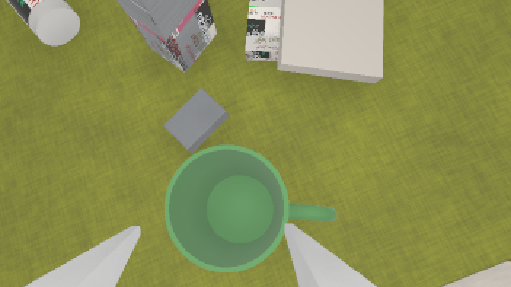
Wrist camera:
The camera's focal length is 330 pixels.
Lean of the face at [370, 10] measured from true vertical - 76°
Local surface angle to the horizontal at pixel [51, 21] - 89°
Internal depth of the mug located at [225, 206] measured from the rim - 10.1 centimetres
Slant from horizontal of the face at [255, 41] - 0°
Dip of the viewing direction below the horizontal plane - 78°
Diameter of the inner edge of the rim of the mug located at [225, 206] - 7.2 centimetres
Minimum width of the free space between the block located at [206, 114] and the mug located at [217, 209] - 3.4 centimetres
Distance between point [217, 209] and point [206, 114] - 8.8 centimetres
